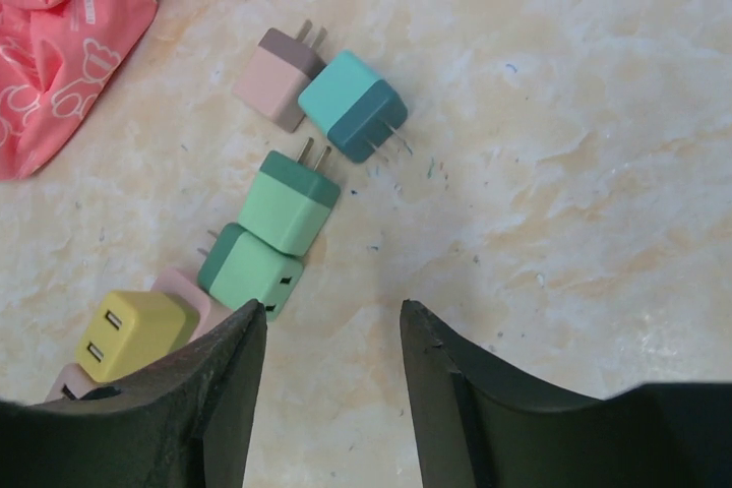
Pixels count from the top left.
In this gripper-camera view, which is farther from the fingertips: the teal plug at 351,102 or the green plug at 246,271?
=> the teal plug
Which side of the yellow plug at 144,320 are the gripper jaws on in the image, right or left?
=> right
Hey, if I nudge the gripper 1 cm forward, are the fingertips going to end up past the yellow plug at 144,320? Reply YES or NO.
=> NO
Hey, in this wrist-cam shot, is the yellow plug at 144,320 down or up from the teal plug at 351,102?
=> down
